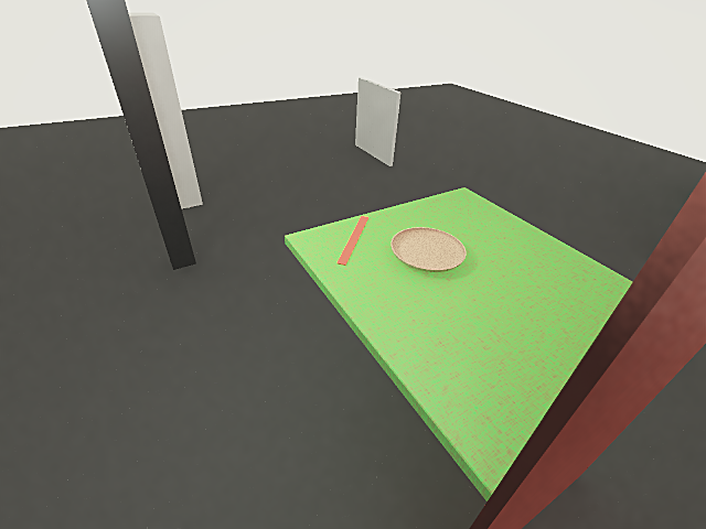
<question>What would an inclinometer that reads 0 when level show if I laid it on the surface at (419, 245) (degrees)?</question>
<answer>0 deg</answer>
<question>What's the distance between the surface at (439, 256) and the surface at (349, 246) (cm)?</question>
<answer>25 centimeters</answer>
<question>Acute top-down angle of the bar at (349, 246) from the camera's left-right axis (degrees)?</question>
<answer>75 deg</answer>
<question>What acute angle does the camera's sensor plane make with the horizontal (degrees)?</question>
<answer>52 deg</answer>
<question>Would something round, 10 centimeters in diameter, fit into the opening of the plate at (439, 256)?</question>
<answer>yes</answer>
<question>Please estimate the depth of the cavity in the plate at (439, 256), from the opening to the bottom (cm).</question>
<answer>2 centimeters</answer>
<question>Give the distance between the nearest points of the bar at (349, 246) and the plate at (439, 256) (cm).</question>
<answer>10 centimeters</answer>
